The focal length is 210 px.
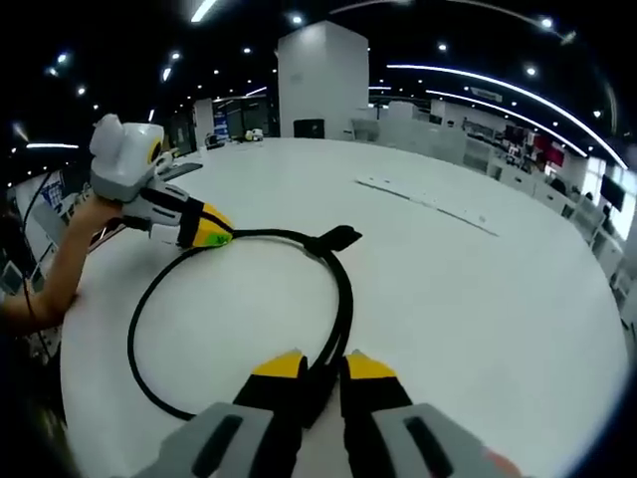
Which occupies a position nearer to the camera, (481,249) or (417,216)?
(481,249)

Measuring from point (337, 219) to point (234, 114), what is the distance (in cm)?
614.2

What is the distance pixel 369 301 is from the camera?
15.9 centimetres

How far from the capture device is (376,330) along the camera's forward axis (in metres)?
0.137

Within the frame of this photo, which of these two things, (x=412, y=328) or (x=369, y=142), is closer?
(x=412, y=328)

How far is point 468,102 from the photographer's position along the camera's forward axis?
12.405ft

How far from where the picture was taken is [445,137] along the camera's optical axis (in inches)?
28.99

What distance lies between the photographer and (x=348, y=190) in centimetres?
35.9

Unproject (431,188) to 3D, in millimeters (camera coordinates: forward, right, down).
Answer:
(386, 234, -136)

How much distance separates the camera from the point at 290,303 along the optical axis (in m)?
0.160

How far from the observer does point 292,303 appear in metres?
0.160

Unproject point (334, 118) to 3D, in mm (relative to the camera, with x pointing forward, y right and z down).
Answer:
(2405, 188, -1821)

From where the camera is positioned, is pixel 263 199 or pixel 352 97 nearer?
pixel 263 199

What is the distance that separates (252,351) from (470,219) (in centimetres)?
35.1

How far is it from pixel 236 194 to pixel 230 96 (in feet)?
20.003

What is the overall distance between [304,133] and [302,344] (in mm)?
2812

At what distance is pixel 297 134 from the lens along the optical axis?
2.461 metres

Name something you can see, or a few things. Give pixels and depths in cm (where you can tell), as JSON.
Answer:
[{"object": "strip", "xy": [463, 219], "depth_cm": 27.8}, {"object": "cable", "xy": [343, 299]}]
